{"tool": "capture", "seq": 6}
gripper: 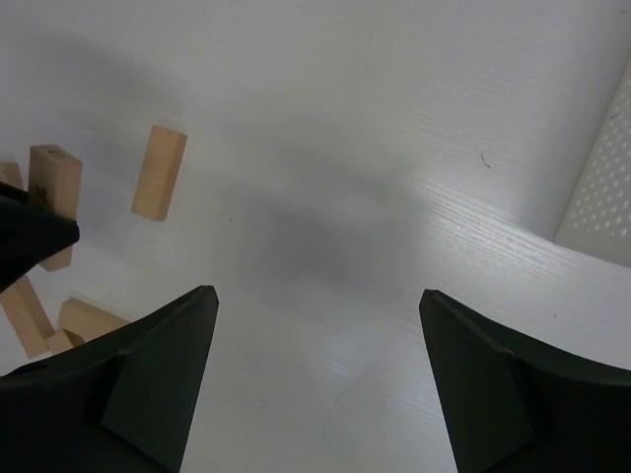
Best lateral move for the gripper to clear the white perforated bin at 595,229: left.
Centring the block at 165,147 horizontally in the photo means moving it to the right.
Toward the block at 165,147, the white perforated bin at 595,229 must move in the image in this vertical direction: up.
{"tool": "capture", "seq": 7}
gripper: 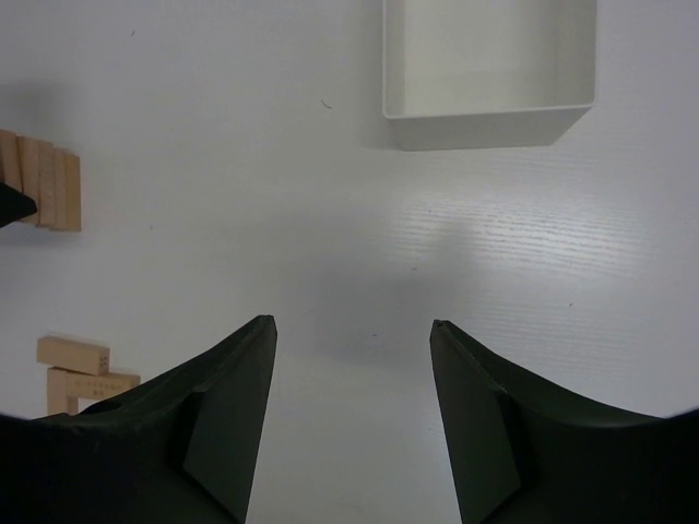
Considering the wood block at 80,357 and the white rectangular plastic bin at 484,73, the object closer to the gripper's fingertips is the white rectangular plastic bin.
